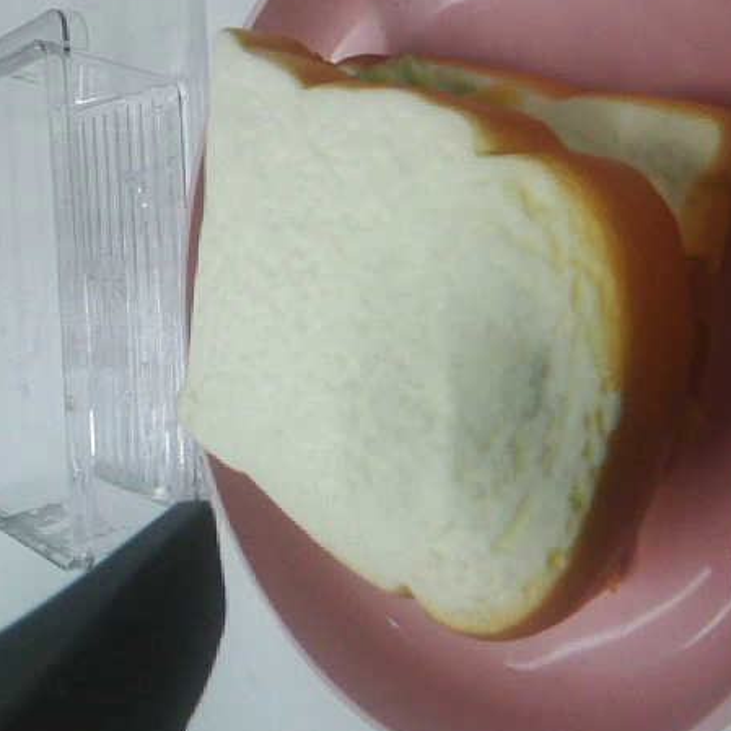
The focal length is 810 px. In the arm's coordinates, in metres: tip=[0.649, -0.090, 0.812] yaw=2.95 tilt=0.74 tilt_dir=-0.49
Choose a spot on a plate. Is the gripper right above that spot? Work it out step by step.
Plate: pixel (647, 669)
Where the gripper would land: (555, 502)
Offset right in the picture ~ -0.003 m
Offset up in the picture ~ -0.052 m
Picture right, in the arm's axes = (cos(yaw), sin(yaw)) = (cos(2.95), sin(2.95)) = (-0.982, 0.190)
Picture up, in the arm's axes = (-sin(yaw), cos(yaw)) = (-0.190, -0.982)
Move = offset right * picture right + offset up * picture up = -0.003 * (-0.982, 0.190) + (-0.052) * (-0.190, -0.982) = (0.013, 0.050) m
Goal = tip + move = (0.649, -0.090) + (0.013, 0.050) = (0.662, -0.040) m
Distance to move = sqrt(0.013**2 + 0.050**2) = 0.052 m
Lined up (within 0.02 m)? 0.052 >= 0.02, so no
